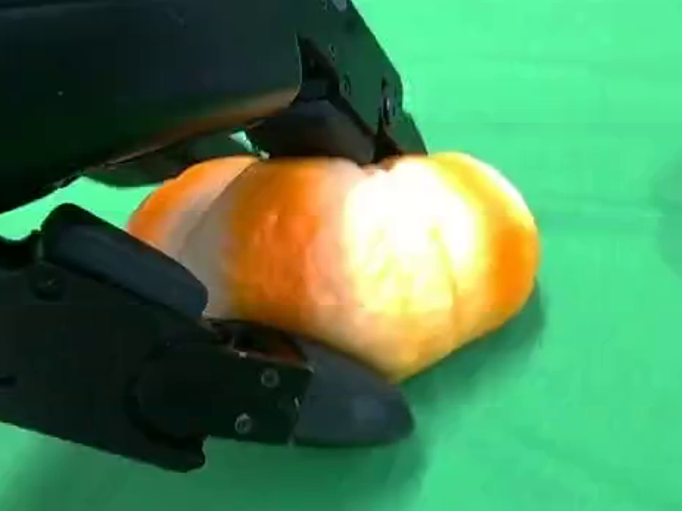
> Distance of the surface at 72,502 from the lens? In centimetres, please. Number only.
12.9
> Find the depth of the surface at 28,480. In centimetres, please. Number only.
13.6
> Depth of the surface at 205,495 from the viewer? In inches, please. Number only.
4.9
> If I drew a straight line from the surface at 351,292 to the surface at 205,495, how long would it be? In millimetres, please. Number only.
58
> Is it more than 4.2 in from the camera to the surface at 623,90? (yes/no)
Yes.
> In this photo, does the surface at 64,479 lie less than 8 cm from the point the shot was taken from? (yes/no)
No.
